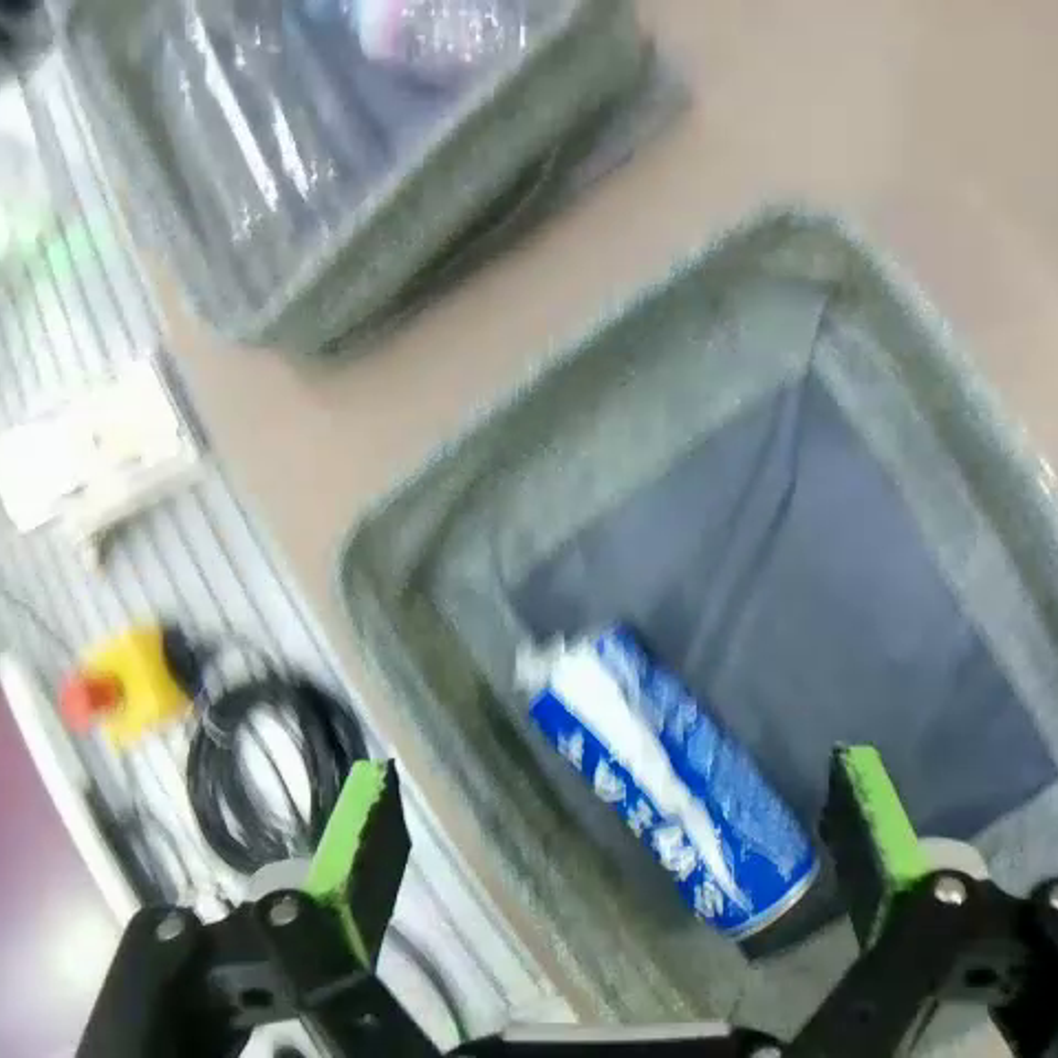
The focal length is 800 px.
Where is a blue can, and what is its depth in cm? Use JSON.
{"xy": [622, 717], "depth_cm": 28.5}
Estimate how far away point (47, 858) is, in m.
0.522
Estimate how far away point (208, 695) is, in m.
0.539
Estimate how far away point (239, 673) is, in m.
0.540
